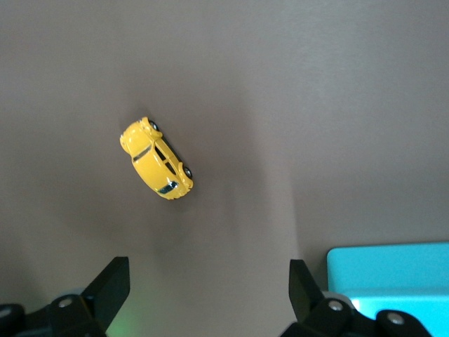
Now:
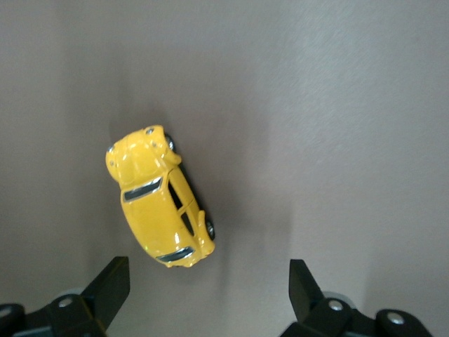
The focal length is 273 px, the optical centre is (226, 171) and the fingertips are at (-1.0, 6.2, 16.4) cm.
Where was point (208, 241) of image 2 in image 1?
[187, 178]
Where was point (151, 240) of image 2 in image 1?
[151, 180]
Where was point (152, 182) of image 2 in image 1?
[146, 148]
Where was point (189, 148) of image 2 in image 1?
[168, 128]
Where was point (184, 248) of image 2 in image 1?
[171, 182]
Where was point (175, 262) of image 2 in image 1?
[169, 194]
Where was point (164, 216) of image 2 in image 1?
[155, 165]
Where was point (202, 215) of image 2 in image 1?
[181, 164]
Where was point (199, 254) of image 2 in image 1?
[183, 187]
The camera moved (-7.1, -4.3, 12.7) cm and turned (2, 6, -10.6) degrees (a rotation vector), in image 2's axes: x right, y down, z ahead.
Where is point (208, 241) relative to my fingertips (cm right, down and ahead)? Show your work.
Same point in image 1: (187, 178)
Lens distortion: small
With the camera's turn undone = (187, 178) rotated by (-2, -6, 10.6) degrees = (156, 178)
Disparity in y = 178 - 241 = -63 px
Pixels from centre = 178 - 171 = 7 px
Depth = (focal length * move down - pixels from centre * move ahead) / disparity = (273 * (-4.3) - 7 * 12.7) / (-63) = (-1173.9 - 88.9) / (-63) = -1262.8 / (-63) = 20.0 cm
Right of the camera = (x - centre x) * depth / focal length = (208 - 226) * 20.0 / 273 = -1.3 cm
Down from the camera = (y - centre y) * depth / focal length = (241 - 171) * 20.0 / 273 = 5.1 cm
Offset = (right, down, depth) - fingertips = (-1.3, 5.1, 20.0) - (-1.0, 6.2, 16.4) = (-0.3, -1.1, 3.6) cm
If I closed now, would that point be between the fingertips? no
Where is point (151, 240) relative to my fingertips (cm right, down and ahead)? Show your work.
Same point in image 1: (151, 180)
Lens distortion: small
With the camera's turn undone = (151, 180) rotated by (-2, -6, 10.6) degrees = (118, 173)
Disparity in y = 173 - 240 = -67 px
Pixels from centre = 173 - 171 = 2 px
Depth = (focal length * move down - pixels from centre * move ahead) / disparity = (273 * (-4.3) - 2 * 12.7) / (-67) = (-1173.9 - 25.4) / (-67) = -1199.3 / (-67) = 17.9 cm
Right of the camera = (x - centre x) * depth / focal length = (151 - 226) * 17.9 / 273 = -4.9 cm
Down from the camera = (y - centre y) * depth / focal length = (240 - 171) * 17.9 / 273 = 4.5 cm
Offset = (right, down, depth) - fingertips = (-4.9, 4.5, 17.9) - (-1.0, 6.2, 16.4) = (-3.9, -1.7, 1.5) cm
If I closed now, would that point be between the fingertips? no
